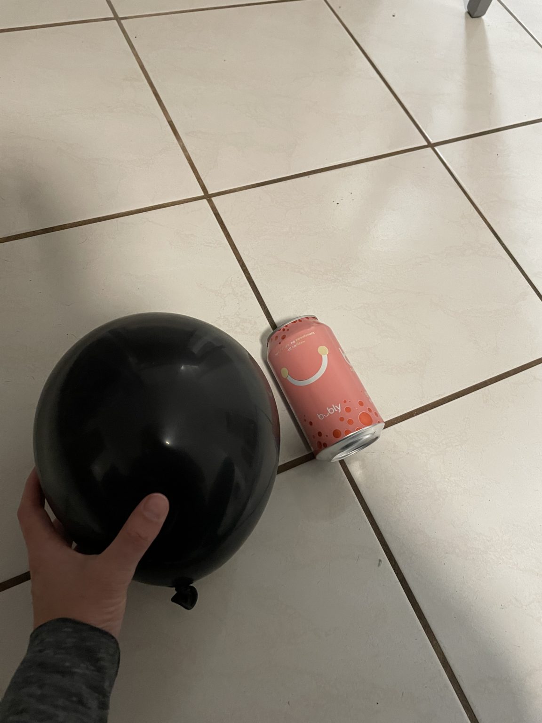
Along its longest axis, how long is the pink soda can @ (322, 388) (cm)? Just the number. 12.5
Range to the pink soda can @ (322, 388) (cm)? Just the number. 61.7
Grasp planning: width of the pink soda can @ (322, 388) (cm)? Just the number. 6.2
